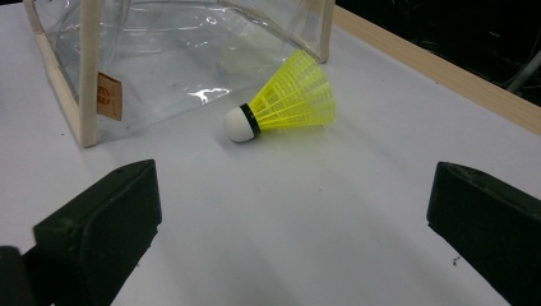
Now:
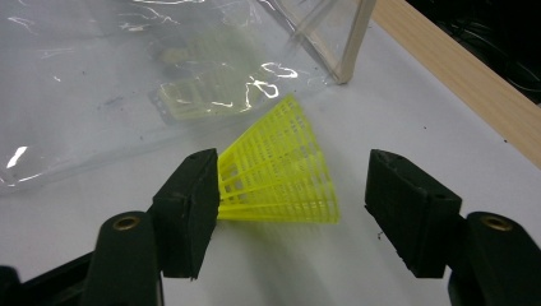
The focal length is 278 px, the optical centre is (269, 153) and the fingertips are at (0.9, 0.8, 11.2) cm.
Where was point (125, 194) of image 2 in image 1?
[199, 131]
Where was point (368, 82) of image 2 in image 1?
[340, 60]
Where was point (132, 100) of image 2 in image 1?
[188, 83]
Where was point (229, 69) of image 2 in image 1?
[245, 61]
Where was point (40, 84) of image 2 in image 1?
[125, 80]
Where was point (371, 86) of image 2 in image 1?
[343, 62]
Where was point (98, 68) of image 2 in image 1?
[160, 68]
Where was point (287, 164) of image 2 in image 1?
[309, 91]
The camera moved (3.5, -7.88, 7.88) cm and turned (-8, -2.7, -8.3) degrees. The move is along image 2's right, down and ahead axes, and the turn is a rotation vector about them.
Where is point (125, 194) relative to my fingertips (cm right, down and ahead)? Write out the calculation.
Match in image 1: (199, 131)
Lens distortion: small
Without the rotation = (199, 131) rotated by (8, 2.7, 8.3) degrees = (218, 83)
Shift in y = 83 - 194 = -111 px
Pixels from centre = 83 - 153 = -70 px
Depth = (focal length · move down - pixels from centre · move ahead) / shift = (278 · (-7.88) - (-70) · 7.88) / (-111) = (-2190.64 - (-551.6)) / (-111) = -1639.04 / (-111) = 14.8 cm
Right of the camera = (x - centre x) · depth / focal length = (125 - 269) · 14.8 / 278 = -7.7 cm
Down from the camera = (y - centre y) · depth / focal length = (194 - 153) · 14.8 / 278 = 2.2 cm
Offset = (right, down, depth) - fingertips = (-7.7, 2.2, 14.8) - (0.9, 0.8, 11.2) = (-8.6, 1.4, 3.6) cm
Between the fingers? no
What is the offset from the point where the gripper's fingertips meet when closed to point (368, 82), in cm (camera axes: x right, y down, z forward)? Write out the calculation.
Match in image 1: (340, 60)
Lens distortion: small
Without the rotation = (340, 60) rotated by (8, 2.7, 8.3) degrees = (375, 26)
Shift in y = 26 - 82 = -56 px
Pixels from centre = 26 - 153 = -127 px
Depth = (focal length · move down - pixels from centre · move ahead) / shift = (278 · (-7.88) - (-127) · 7.88) / (-56) = (-2190.64 - (-1000.76)) / (-56) = -1189.88 / (-56) = 21.2 cm
Right of the camera = (x - centre x) · depth / focal length = (368 - 269) · 21.2 / 278 = 7.5 cm
Down from the camera = (y - centre y) · depth / focal length = (82 - 153) · 21.2 / 278 = -5.4 cm
Offset = (right, down, depth) - fingertips = (7.5, -5.4, 21.2) - (0.9, 0.8, 11.2) = (6.6, -6.2, 10.0) cm
Between the fingers? no
